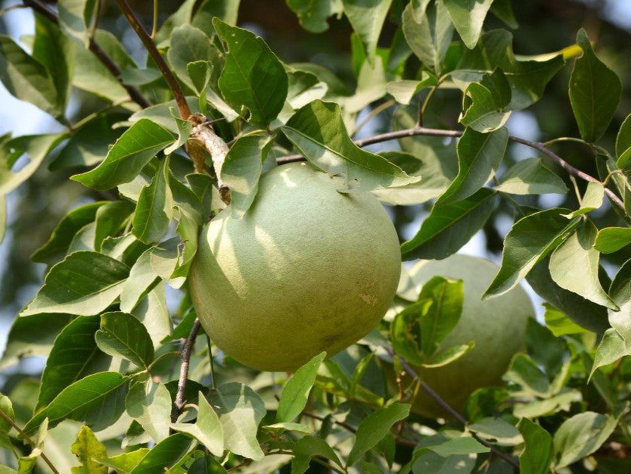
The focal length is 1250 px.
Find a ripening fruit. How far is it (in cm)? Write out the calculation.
Pixel: (296, 270)
Opposite edges: (206, 330), (383, 211)
Apparent size = √((383 − 206)² + (330 − 211)²) = 213 px
Real size ≈ 9.3 cm
Depth = focal length × real size / apparent size = 1250 × 9.3 / 213 = 54.6 cm
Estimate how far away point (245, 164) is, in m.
0.548
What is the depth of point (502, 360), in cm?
71.8
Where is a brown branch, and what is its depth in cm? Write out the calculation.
Pixel: (458, 132)
Opposite edges: (281, 156), (623, 202)
Apparent size = √((623 − 281)² + (202 − 156)²) = 345 px
Real size ≈ 17.0 cm
Depth = focal length × real size / apparent size = 1250 × 17.0 / 345 = 61.6 cm
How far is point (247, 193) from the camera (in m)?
0.537
